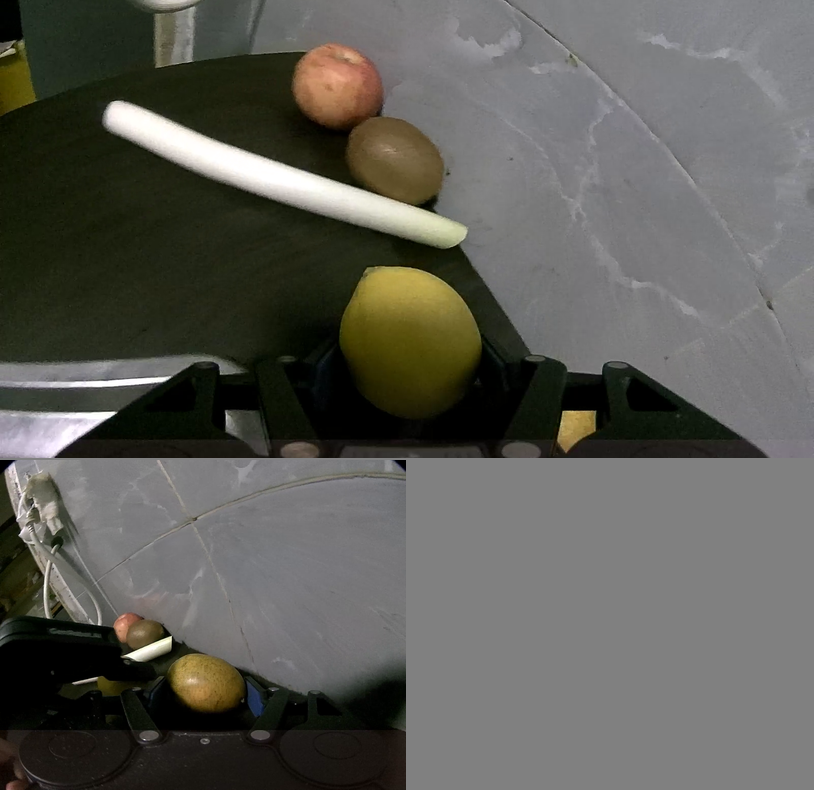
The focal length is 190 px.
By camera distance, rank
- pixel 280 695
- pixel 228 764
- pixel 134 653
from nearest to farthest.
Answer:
pixel 228 764, pixel 280 695, pixel 134 653

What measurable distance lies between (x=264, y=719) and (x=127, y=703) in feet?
0.195

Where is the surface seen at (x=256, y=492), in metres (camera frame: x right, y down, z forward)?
(0.021, -0.060, 0.061)

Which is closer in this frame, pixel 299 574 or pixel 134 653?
pixel 299 574

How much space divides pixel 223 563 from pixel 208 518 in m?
0.029

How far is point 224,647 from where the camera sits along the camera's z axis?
18.3cm

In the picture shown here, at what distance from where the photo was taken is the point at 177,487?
0.278 feet

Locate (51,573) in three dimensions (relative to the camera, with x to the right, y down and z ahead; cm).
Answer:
(-52.4, -21.3, 45.7)

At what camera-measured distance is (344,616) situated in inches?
2.77

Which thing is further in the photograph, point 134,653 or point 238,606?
point 134,653

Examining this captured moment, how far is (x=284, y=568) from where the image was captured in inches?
3.15

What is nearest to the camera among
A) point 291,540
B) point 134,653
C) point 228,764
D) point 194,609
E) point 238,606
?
point 228,764

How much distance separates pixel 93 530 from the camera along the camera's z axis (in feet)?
0.769

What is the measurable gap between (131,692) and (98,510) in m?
0.230

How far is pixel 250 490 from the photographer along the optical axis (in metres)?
0.062

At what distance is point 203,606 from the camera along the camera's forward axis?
160 millimetres

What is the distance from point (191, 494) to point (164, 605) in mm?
154

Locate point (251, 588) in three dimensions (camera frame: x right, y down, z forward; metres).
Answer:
(0.026, -0.027, 0.106)

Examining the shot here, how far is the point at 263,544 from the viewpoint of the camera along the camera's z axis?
0.079 metres

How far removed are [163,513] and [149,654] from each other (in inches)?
7.38

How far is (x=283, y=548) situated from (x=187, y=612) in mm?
130

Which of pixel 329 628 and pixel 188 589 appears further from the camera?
pixel 188 589

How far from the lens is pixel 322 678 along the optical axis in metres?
0.107
